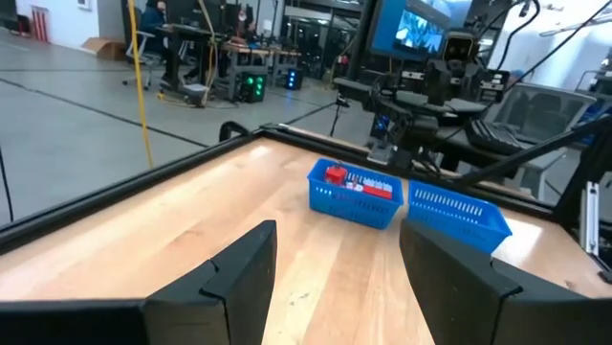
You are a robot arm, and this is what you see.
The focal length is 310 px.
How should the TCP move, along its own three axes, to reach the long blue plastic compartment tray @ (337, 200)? right: 3.3 cm; down: 14.8 cm; forward: 34.9 cm
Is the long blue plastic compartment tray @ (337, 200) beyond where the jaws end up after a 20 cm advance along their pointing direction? yes
